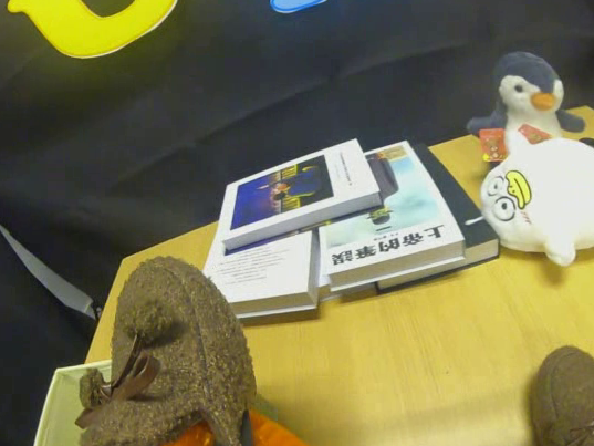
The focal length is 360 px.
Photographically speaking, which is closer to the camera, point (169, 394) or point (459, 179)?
point (169, 394)

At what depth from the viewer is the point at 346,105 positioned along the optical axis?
0.622 metres

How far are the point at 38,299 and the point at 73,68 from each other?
65.6cm

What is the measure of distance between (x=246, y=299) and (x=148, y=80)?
0.465 meters

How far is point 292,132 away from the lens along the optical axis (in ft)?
2.131

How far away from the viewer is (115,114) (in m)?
0.571

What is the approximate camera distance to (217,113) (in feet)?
1.997

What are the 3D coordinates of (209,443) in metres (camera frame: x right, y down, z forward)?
(-0.027, 0.087, 0.098)

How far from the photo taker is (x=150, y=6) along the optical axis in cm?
45.1

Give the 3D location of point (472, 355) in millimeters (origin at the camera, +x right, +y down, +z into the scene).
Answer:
(187, 145, 308)

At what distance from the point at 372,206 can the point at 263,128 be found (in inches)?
11.72

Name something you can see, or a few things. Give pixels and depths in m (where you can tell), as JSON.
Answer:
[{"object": "fuzzy brown moccasin shoe", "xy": [169, 361]}, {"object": "wooden table", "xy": [435, 382], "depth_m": 0.301}]

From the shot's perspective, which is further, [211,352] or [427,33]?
[427,33]

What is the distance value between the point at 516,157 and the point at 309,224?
292 mm

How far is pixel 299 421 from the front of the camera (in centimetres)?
31.5

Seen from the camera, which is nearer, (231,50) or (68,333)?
(231,50)

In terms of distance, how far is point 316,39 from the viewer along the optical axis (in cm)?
53.5

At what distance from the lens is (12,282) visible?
25.70 inches
